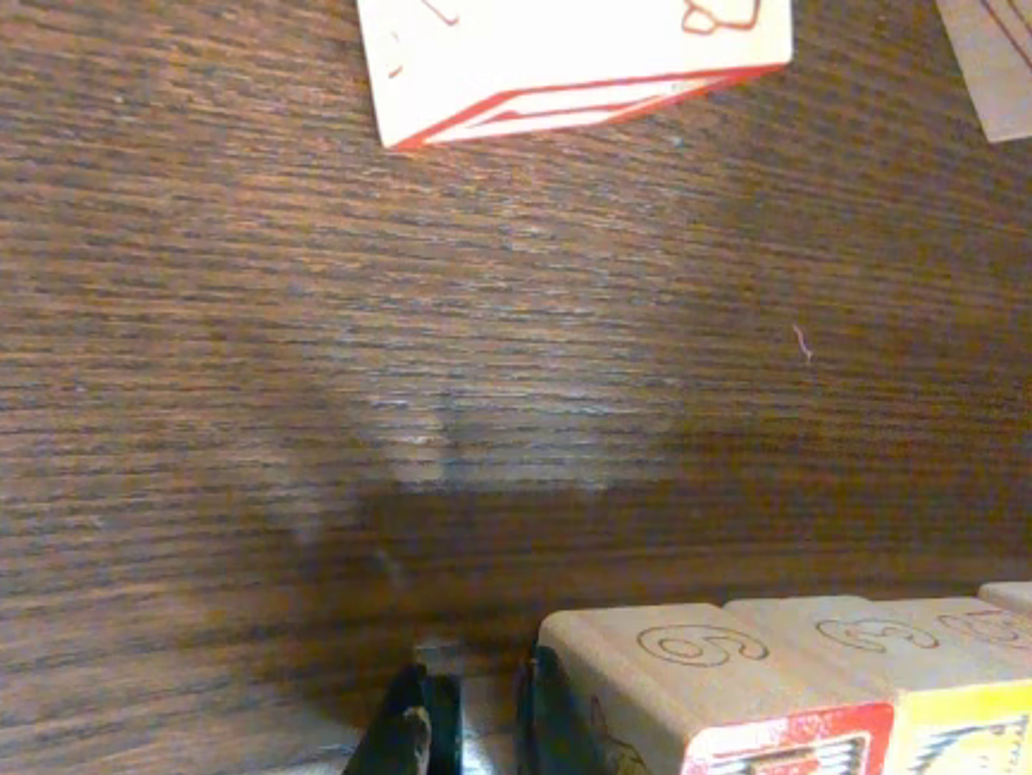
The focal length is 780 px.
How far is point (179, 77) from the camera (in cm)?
7.6
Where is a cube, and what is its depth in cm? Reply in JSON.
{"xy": [489, 67], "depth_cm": 5.7}
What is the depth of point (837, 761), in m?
0.086
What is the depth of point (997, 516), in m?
0.138
